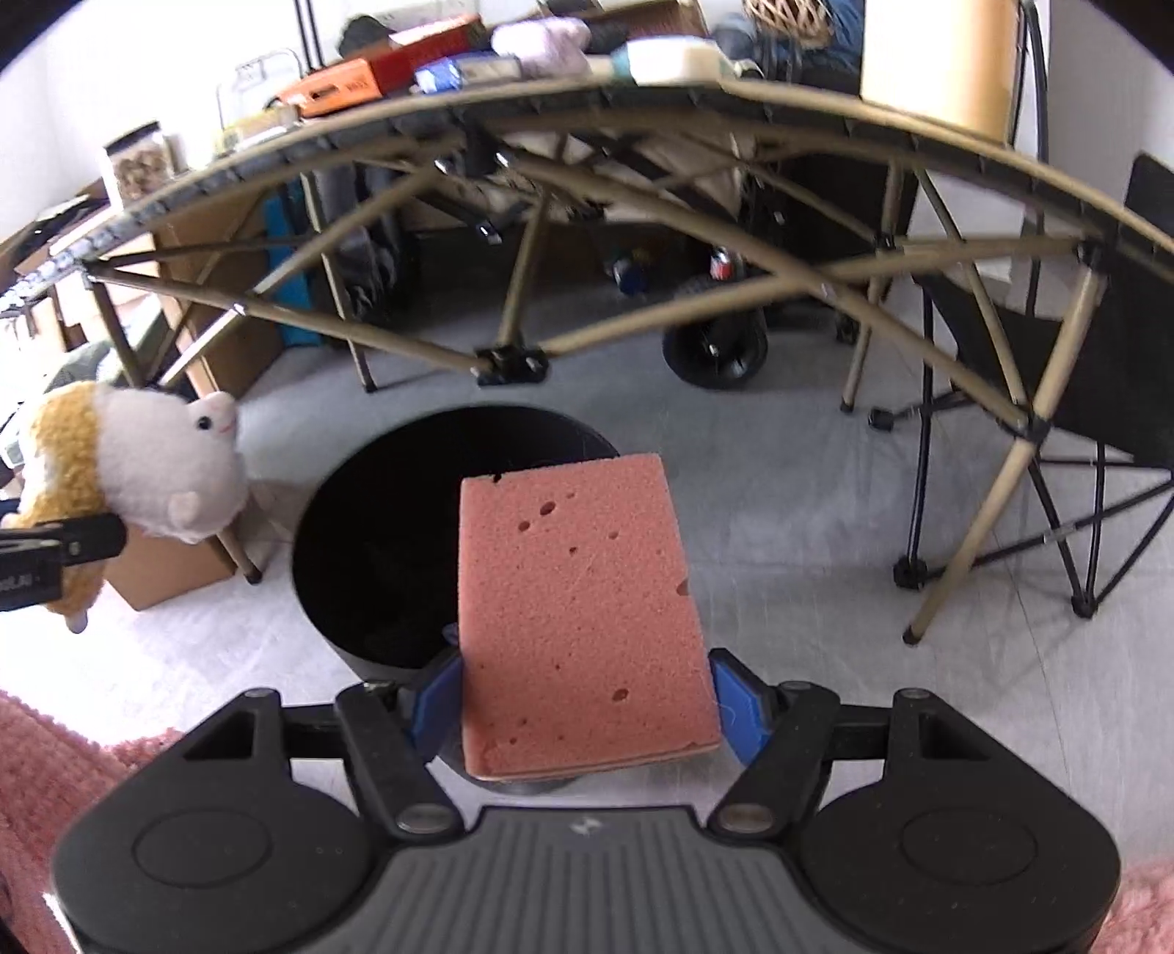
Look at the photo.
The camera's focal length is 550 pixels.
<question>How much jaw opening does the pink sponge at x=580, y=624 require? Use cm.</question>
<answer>It measures about 6.3 centimeters.</answer>
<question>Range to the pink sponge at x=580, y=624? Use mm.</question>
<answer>Depth: 140 millimeters.</answer>
